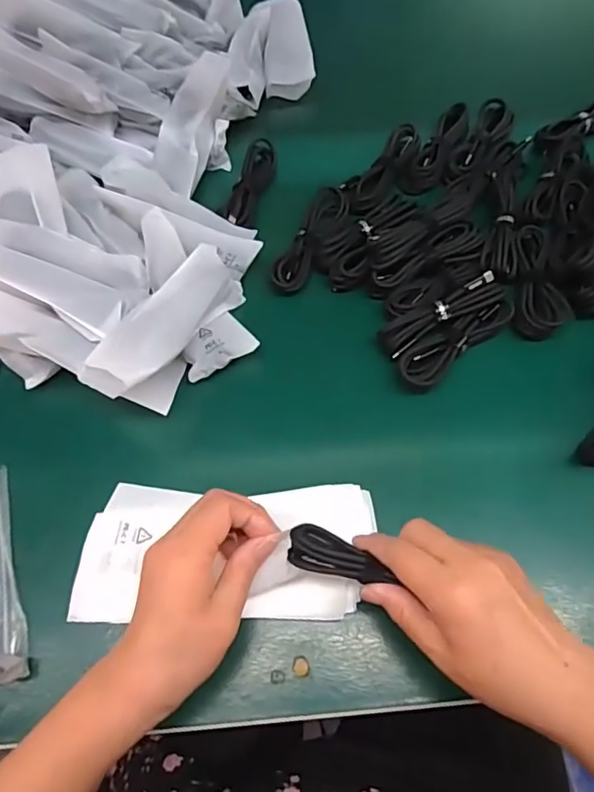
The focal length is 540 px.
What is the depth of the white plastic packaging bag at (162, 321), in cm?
41.9
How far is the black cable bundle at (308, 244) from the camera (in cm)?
48.8
